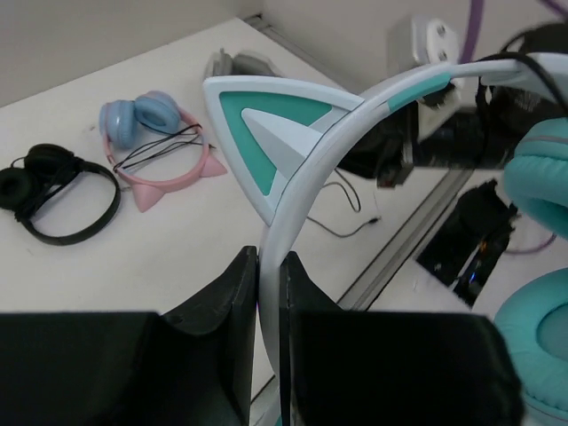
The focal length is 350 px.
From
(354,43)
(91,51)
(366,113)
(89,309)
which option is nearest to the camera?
(366,113)

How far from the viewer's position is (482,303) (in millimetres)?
587

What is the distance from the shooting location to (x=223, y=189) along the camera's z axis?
2.070ft

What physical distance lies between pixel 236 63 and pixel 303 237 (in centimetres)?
39.1

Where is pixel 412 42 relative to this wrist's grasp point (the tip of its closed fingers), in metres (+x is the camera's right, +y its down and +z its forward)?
(0.087, -0.126, 0.067)

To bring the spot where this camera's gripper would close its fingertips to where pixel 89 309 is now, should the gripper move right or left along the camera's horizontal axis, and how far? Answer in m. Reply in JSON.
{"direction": "left", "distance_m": 0.266}

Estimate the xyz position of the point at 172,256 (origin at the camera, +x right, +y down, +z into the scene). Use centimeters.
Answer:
(-17.4, 6.4, 54.5)

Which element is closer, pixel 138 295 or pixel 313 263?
pixel 138 295

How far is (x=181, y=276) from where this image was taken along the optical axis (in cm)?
53.1

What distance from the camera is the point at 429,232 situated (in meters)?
0.655

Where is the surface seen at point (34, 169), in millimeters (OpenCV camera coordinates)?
(-390, -72, 539)

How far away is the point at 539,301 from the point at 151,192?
1.787 feet

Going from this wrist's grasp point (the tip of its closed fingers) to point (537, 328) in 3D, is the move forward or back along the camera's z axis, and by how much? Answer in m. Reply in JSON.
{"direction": "forward", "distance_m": 0.020}

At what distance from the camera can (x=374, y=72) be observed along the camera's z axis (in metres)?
0.868

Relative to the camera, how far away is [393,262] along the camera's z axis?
610 mm

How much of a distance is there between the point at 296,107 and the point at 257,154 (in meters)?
0.019

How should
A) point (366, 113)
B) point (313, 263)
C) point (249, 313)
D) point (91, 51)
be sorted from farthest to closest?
point (91, 51) → point (313, 263) → point (366, 113) → point (249, 313)

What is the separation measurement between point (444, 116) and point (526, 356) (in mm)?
178

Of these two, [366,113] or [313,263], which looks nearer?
[366,113]

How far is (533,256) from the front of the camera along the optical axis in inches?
25.98

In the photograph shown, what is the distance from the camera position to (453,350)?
3.2 cm

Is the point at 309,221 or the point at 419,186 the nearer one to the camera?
the point at 309,221

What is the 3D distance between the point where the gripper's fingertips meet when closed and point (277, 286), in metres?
0.051

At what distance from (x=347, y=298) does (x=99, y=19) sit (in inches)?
27.89

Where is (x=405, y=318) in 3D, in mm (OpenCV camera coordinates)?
(12, 10, 34)

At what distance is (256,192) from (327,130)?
3.0 cm

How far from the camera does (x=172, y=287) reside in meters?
0.519
